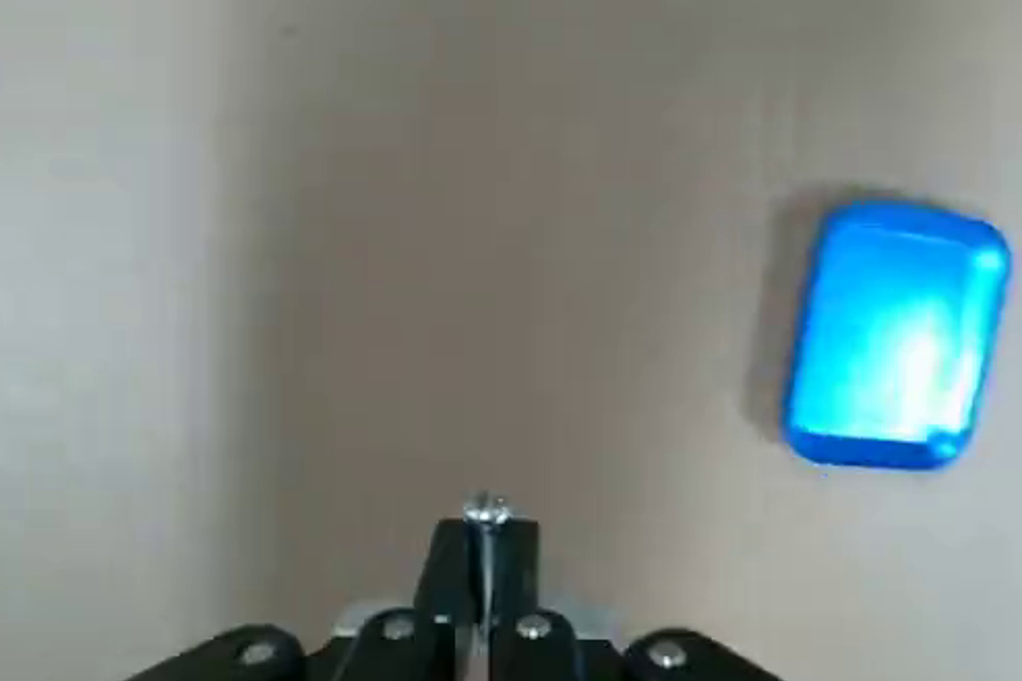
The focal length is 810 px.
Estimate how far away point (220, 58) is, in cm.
27.6
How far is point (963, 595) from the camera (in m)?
0.371
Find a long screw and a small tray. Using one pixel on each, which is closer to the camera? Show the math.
Long screw: pixel (485, 518), depth ≈ 14.5 cm
Small tray: pixel (898, 332), depth ≈ 32.4 cm
Compare the depths: 14.5 < 32.4
Closer: long screw
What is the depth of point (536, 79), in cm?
29.7
